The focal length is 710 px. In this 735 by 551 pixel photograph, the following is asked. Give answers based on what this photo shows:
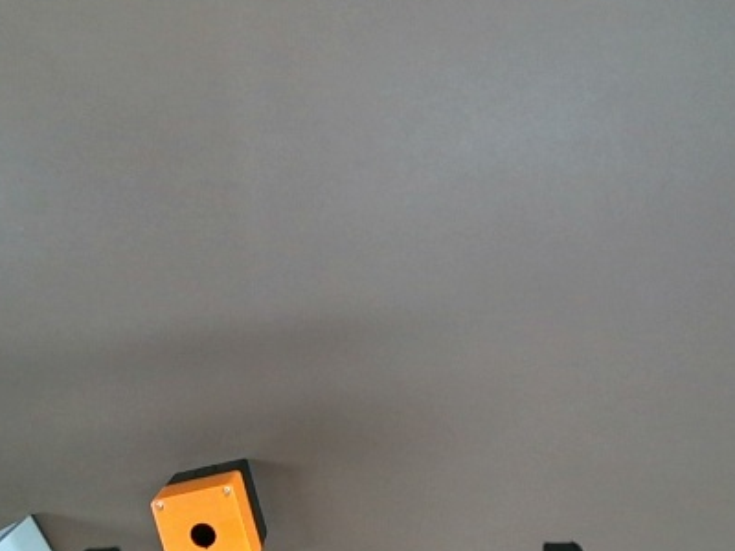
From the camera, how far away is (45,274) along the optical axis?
637mm

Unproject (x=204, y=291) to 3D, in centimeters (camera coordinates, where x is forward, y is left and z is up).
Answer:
(63.2, 14.4, -1.4)

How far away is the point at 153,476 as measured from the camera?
65.1 centimetres

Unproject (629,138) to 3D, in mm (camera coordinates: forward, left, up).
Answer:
(602, -222, 116)

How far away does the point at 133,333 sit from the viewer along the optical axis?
638 mm

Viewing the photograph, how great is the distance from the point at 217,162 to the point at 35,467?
330 millimetres

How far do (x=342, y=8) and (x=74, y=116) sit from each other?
0.817ft

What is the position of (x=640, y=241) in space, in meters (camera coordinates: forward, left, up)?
(0.610, -0.236, 0.029)

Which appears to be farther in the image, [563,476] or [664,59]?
[563,476]

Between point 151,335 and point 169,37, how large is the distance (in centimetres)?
25.8

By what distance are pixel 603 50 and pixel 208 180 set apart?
353 millimetres

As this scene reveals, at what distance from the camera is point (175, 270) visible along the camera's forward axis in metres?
0.631

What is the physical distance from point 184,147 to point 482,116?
10.10 inches

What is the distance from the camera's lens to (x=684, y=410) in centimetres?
62.2

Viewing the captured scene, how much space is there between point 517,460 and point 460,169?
10.39 inches

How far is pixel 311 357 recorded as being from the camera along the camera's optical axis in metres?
0.633

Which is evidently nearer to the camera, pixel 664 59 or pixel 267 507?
pixel 664 59

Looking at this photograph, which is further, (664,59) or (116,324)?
(116,324)

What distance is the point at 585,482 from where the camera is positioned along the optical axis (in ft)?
2.078

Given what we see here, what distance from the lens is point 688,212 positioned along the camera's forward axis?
60.5 centimetres

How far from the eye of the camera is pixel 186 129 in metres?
0.618
